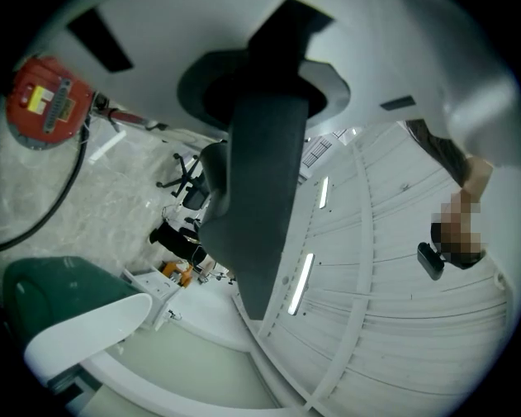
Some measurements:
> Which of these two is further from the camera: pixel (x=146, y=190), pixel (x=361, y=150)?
Pixel (x=361, y=150).
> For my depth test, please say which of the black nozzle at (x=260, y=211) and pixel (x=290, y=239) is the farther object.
Pixel (x=290, y=239).
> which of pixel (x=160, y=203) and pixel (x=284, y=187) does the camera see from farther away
Pixel (x=160, y=203).
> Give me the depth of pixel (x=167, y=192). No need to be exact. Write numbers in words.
One hundred forty-one centimetres.
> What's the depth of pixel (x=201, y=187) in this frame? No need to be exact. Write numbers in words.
One hundred eighteen centimetres.
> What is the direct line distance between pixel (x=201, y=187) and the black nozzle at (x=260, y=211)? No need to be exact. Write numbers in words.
One hundred twenty-six centimetres.
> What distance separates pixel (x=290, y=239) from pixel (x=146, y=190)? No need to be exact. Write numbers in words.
Three hundred eighty-three centimetres.
